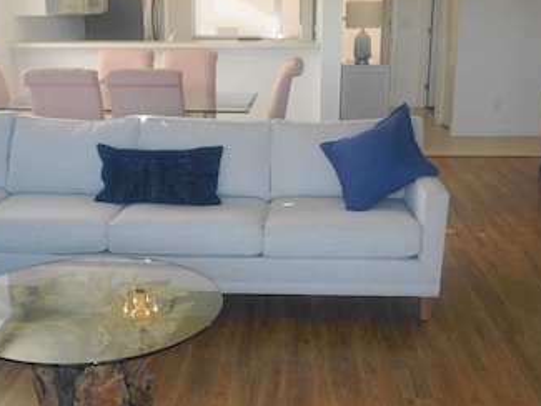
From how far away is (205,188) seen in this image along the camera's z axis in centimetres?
371

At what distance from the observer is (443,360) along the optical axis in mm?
3123

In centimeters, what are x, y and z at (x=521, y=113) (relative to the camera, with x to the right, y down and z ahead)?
(278, -99, 816)

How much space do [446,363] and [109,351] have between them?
1.53 metres

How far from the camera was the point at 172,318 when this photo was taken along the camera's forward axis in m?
2.49

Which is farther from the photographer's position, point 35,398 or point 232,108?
point 232,108

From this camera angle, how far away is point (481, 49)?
7982 mm

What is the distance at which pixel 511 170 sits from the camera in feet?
21.6

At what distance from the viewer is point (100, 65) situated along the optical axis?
631 cm

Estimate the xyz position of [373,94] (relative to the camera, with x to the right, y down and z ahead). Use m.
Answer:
(1.11, -1.17, 7.86)

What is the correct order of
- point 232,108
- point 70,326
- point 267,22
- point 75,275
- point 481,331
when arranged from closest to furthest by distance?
point 70,326 < point 75,275 < point 481,331 < point 232,108 < point 267,22

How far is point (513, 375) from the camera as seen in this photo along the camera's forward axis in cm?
300

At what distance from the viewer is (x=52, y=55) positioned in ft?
23.8

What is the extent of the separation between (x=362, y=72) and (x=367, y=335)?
4887 mm

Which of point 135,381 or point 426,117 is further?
point 426,117

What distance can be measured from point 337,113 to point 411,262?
3.87 m

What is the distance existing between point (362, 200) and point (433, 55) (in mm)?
6739

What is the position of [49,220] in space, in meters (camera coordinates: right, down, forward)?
(-1.05, 0.08, 3.42)

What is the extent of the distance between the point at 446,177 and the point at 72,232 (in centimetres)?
384

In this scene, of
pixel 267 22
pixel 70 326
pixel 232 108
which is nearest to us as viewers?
pixel 70 326

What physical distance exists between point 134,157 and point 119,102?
3.62 feet

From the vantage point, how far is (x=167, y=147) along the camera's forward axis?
154 inches
